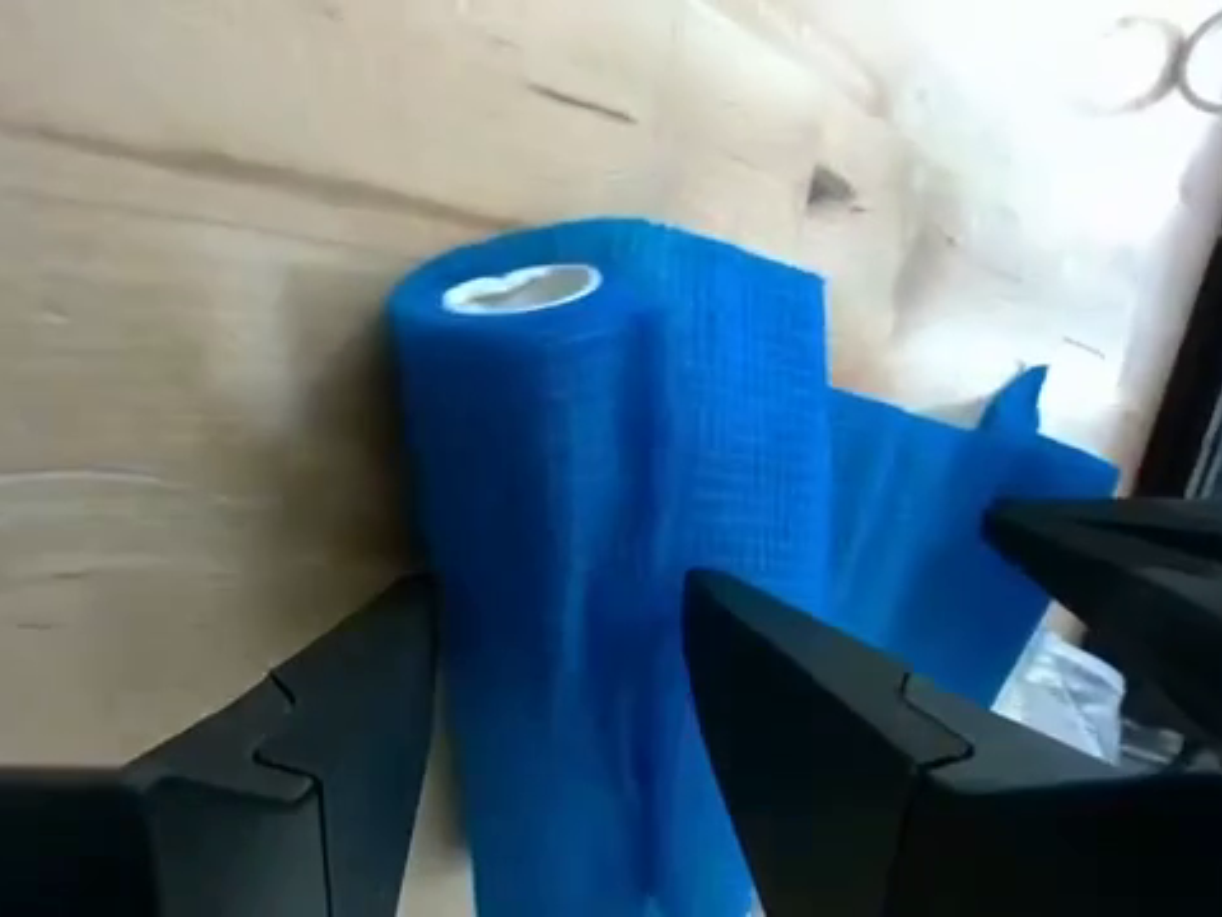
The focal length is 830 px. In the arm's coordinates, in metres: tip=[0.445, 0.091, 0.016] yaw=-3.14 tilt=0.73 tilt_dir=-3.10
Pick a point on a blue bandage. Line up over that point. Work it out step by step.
Blue bandage: pixel (614, 485)
Spot straight below the gripper: (568, 609)
Error right in the image: about 0.008 m
Error up in the image: about 0.016 m
Image right, in the arm's axes = (cos(yaw), sin(yaw)) = (cos(-3.14), sin(-3.14)) = (-1.000, -0.002)
Image up, in the arm's axes = (-sin(yaw), cos(yaw)) = (0.002, -1.000)
Move = error right * image right + error up * image up = 0.008 * (-1.000, -0.002) + 0.016 * (0.002, -1.000) = (-0.008, -0.016) m
Target = tip + move = (0.445, 0.091) + (-0.008, -0.016) = (0.437, 0.075) m
Length of the move = sqrt((-0.008)^2 + (-0.016)^2) = 0.018 m
Already lined up (within 0.02 m)? 0.018 < 0.02, so yes
